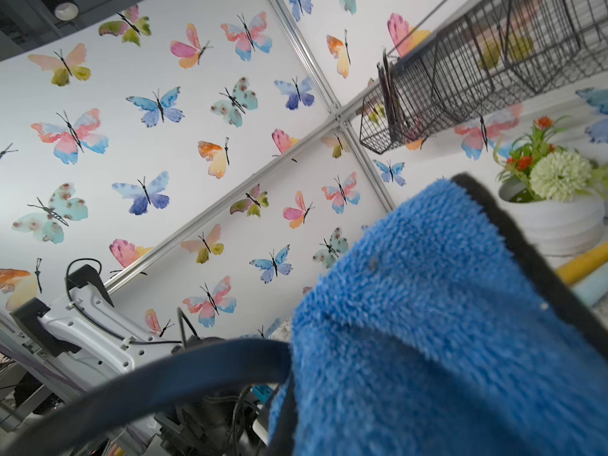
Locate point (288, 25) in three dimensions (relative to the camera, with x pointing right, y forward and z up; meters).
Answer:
(-0.044, 0.777, 0.577)

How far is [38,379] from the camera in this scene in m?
0.620

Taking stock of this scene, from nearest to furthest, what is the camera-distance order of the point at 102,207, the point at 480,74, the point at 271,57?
the point at 480,74, the point at 102,207, the point at 271,57

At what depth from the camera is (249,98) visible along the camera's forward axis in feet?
2.600

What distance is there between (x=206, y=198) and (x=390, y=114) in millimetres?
554

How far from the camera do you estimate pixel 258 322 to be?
83.6 centimetres

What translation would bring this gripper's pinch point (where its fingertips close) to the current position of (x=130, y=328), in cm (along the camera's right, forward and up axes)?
(-24.0, 26.2, -7.7)

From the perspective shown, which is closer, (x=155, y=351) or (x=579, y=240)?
(x=155, y=351)

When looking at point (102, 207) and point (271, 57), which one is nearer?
point (102, 207)

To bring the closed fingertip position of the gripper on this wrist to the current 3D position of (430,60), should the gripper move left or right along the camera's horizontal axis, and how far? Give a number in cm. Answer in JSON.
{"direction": "right", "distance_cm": 24.1}

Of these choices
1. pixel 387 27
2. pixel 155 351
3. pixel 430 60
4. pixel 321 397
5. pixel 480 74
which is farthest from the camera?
pixel 387 27

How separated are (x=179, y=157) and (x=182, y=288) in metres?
0.353

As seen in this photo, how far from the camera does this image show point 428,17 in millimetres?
459

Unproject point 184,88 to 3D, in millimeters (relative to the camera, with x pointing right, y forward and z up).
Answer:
(-340, 744, 375)

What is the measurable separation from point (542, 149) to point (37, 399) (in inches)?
46.63

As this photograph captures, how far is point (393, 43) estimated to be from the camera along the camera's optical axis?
1.832 feet

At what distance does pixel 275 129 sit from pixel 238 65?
200 mm

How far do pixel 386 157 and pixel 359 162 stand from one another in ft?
0.358

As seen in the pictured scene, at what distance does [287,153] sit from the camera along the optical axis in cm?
79.0

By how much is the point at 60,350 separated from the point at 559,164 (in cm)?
72.8

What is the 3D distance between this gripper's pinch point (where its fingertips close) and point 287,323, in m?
0.712

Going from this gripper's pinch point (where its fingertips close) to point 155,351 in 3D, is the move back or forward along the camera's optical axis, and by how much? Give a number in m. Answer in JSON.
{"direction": "forward", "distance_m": 0.245}

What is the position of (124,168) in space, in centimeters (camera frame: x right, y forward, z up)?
(-48.4, 70.8, 15.1)

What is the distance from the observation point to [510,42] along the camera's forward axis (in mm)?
388

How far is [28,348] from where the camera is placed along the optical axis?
0.615 m

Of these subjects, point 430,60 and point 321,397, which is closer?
point 321,397

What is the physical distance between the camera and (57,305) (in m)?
0.352
